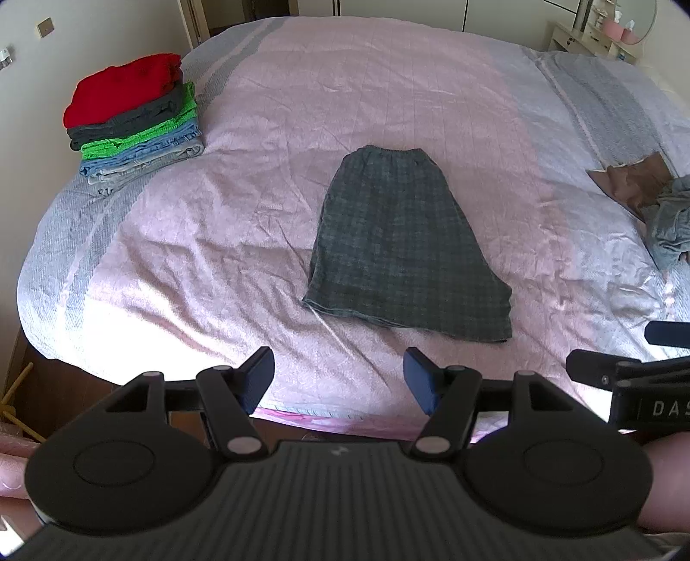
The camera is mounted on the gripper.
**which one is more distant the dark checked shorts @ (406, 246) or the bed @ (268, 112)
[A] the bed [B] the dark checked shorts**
A

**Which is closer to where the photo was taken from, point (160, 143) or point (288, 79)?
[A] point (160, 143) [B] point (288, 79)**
A

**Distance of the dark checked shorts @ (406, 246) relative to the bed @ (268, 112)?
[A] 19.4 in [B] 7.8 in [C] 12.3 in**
A

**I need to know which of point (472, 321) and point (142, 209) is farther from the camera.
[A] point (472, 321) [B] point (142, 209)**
B

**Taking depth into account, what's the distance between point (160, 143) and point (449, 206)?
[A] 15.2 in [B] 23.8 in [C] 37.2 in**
B

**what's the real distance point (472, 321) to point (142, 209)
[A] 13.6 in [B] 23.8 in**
B

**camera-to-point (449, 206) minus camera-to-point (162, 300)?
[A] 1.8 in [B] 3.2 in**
B

